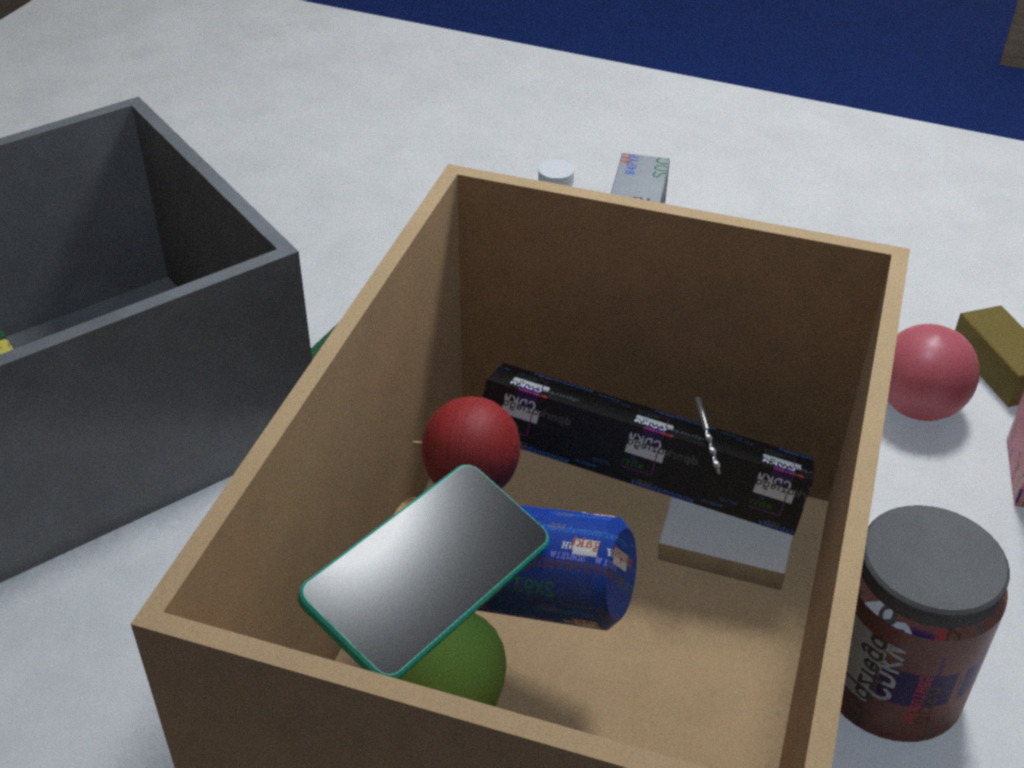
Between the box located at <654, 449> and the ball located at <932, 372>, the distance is 0.25 metres.
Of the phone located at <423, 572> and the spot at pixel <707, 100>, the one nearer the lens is the phone located at <423, 572>.
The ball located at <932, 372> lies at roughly 0.92 metres from the camera.
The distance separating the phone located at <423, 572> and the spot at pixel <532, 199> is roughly 0.28 metres.
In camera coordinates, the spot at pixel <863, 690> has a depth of 0.74 metres.
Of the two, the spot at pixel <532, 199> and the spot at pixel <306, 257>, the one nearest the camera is the spot at pixel <532, 199>.
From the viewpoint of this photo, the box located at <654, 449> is 0.81 metres away.
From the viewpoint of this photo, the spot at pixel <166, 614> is 0.55 metres away.
